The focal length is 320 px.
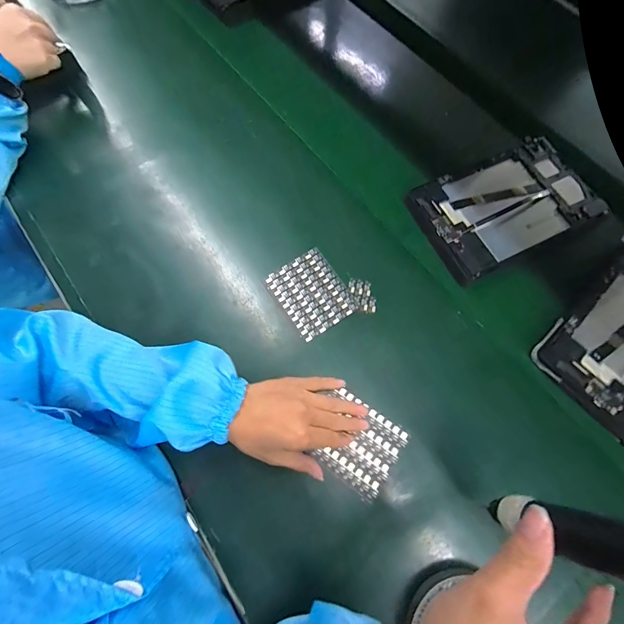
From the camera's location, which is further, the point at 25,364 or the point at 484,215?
the point at 484,215

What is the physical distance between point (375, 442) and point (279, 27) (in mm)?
729

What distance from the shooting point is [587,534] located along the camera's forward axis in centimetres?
20.4

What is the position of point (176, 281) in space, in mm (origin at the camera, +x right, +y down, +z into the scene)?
(-171, -39, 413)

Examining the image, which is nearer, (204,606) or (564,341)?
(204,606)

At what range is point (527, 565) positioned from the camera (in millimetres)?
174

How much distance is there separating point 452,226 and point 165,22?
625mm

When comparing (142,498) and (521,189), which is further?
(521,189)

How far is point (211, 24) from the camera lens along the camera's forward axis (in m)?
0.59

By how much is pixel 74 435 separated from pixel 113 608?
0.12 m

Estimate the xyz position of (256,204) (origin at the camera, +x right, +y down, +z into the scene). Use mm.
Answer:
(-98, -188, 570)

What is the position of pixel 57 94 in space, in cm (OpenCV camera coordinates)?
(-40.3, -34.2, 51.7)

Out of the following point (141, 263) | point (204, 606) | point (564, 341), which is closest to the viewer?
point (204, 606)

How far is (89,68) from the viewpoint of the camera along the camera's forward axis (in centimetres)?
54.1

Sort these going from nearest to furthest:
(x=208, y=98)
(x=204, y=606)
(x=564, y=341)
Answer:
(x=204, y=606) < (x=564, y=341) < (x=208, y=98)

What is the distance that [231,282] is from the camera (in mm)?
412

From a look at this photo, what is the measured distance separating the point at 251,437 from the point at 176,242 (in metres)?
0.27

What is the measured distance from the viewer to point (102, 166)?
0.48m

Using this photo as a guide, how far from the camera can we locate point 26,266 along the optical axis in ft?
2.08

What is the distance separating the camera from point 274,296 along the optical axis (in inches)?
15.94

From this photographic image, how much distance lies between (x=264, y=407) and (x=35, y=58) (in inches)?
21.47

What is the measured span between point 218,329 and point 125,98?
1.453 ft

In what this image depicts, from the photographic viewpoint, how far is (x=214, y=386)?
0.30 meters
